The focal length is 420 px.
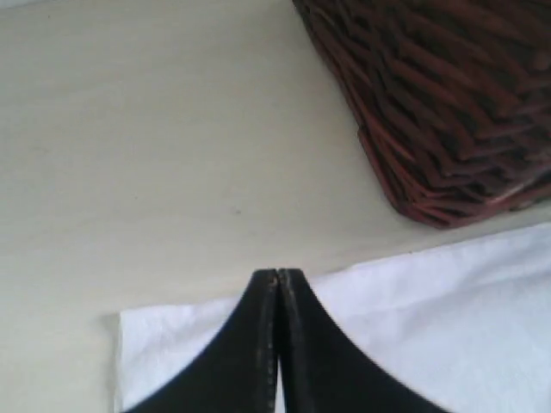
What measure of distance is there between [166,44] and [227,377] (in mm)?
300

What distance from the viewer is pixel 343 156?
0.883ft

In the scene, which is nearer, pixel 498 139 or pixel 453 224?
pixel 498 139

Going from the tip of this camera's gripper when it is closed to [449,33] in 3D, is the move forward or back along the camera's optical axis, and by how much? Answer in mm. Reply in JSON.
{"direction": "forward", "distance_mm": 34}

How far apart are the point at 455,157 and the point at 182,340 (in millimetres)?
164

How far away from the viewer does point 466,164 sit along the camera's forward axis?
177 millimetres

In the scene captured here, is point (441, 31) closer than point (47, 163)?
Yes

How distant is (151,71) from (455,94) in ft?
0.732

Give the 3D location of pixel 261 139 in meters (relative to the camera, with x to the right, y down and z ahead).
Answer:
(-0.008, -0.031, 0.279)

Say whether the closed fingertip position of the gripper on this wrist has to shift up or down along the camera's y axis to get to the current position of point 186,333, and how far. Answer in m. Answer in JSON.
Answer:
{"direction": "down", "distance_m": 0.047}

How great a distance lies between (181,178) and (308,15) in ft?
0.474

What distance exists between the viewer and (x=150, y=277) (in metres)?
0.244

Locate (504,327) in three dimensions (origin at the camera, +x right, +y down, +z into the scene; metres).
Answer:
(0.117, 0.071, 0.218)

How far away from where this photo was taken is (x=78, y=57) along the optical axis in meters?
0.324

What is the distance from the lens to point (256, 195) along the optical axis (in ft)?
0.858

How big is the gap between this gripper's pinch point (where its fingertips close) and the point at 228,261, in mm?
128

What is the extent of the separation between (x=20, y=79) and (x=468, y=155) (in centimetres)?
31.2

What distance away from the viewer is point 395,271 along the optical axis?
0.235 meters

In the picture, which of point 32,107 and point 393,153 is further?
point 32,107

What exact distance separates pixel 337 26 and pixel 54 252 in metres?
0.215

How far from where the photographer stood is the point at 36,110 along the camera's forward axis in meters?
0.304

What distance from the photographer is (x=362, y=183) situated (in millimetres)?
259

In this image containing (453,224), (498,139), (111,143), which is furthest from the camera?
(111,143)

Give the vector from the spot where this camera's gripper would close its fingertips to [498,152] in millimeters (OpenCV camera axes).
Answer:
(84, -45, 45)

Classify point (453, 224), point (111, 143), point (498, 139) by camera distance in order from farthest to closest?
1. point (111, 143)
2. point (453, 224)
3. point (498, 139)

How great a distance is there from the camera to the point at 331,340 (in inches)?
3.15

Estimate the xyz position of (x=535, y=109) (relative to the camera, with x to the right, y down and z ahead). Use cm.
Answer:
(8.6, -2.5, 14.0)
